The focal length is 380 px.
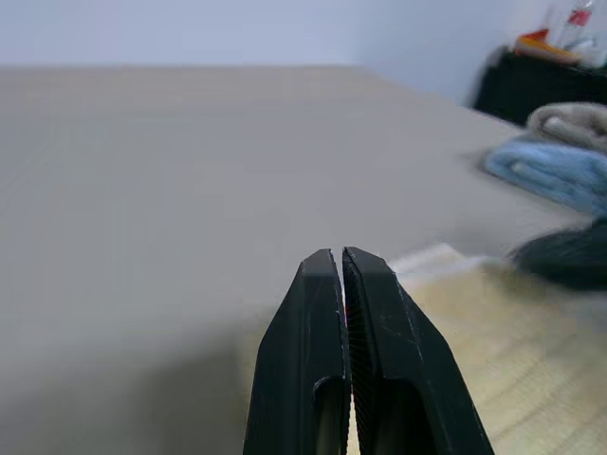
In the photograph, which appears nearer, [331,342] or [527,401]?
[331,342]

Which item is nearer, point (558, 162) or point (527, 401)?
point (527, 401)

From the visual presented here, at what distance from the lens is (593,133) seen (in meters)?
0.384

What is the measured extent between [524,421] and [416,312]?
5.18 inches

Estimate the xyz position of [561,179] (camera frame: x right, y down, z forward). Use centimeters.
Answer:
(26.1, -5.0, 37.4)

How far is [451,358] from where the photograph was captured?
0.210 feet

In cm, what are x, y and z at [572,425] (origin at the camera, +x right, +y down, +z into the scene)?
(11.8, 8.7, 16.3)

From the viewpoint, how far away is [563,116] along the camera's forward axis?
40.1cm

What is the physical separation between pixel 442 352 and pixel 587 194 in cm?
39.7

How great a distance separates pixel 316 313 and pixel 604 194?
1.335 feet

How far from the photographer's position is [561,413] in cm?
16.6

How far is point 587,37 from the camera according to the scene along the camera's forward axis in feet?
3.618

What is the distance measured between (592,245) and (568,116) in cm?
30.9

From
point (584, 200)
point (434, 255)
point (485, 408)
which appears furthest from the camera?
point (584, 200)

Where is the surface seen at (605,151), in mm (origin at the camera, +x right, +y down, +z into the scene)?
(308, -80, 376)

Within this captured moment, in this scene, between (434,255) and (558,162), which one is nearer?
(434,255)

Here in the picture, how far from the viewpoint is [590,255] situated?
0.530ft

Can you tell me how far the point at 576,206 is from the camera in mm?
372

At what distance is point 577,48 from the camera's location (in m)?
1.042

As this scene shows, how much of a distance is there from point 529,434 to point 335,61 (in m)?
0.798

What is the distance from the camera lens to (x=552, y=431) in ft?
0.518

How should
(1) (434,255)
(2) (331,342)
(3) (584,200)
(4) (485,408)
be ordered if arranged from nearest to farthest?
(2) (331,342) < (4) (485,408) < (1) (434,255) < (3) (584,200)
